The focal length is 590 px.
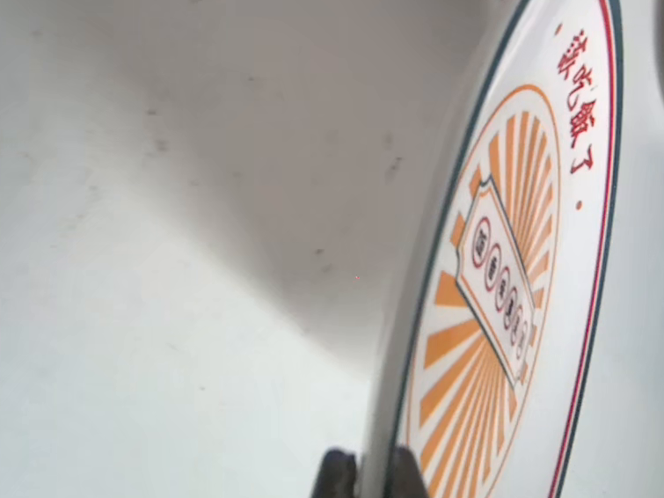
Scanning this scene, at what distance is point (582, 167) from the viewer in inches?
7.41

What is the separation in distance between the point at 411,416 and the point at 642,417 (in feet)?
1.41

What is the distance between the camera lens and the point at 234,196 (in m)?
0.18

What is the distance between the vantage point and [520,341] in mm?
176

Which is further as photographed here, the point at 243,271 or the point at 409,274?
the point at 243,271

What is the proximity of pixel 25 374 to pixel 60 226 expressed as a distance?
34 millimetres

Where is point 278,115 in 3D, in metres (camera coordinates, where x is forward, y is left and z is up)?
(0.184, 0.017, 0.040)

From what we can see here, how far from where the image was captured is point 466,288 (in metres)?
0.14

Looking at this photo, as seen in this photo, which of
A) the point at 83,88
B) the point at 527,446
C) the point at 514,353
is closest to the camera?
the point at 83,88

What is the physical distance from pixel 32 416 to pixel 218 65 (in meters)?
0.10

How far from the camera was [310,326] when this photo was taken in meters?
0.21

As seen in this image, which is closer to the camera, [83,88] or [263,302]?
[83,88]

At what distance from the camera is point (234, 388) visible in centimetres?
19.7

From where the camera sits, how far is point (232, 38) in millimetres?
167

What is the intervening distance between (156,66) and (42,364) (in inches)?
2.92

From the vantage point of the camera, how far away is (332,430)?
0.23 metres

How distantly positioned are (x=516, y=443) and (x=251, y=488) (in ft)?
0.28

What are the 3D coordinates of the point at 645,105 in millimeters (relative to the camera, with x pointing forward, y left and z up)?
(380, -212, 91)

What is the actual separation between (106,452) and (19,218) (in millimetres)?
66

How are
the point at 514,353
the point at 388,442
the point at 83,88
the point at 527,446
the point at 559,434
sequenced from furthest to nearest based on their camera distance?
the point at 559,434, the point at 527,446, the point at 514,353, the point at 83,88, the point at 388,442

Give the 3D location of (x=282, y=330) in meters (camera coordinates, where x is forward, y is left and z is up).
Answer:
(0.206, 0.016, -0.024)

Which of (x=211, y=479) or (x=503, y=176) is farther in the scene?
(x=211, y=479)

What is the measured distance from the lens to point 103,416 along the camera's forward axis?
17.0 centimetres
